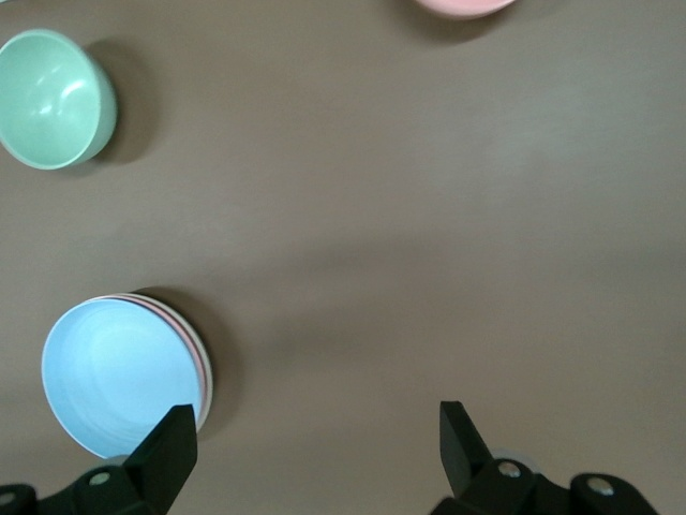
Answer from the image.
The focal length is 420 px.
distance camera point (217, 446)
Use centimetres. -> 50.5 centimetres
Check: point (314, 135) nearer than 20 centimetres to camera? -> no
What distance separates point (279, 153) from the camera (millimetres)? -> 442 millimetres
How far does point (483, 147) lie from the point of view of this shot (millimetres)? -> 404 millimetres
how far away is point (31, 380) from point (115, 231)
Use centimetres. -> 23.8 centimetres
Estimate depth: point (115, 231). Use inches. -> 19.3 inches
